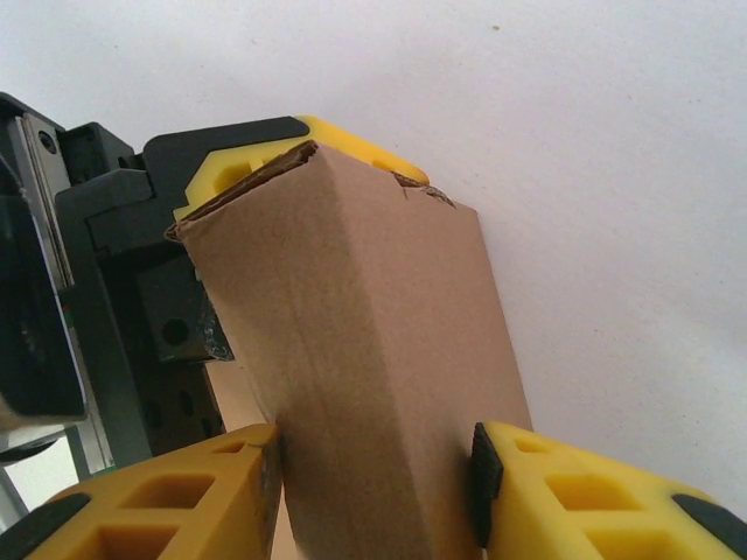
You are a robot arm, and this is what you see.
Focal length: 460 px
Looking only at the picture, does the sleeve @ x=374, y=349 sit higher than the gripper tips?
Yes
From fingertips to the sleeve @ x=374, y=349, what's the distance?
Approx. 1.1 in
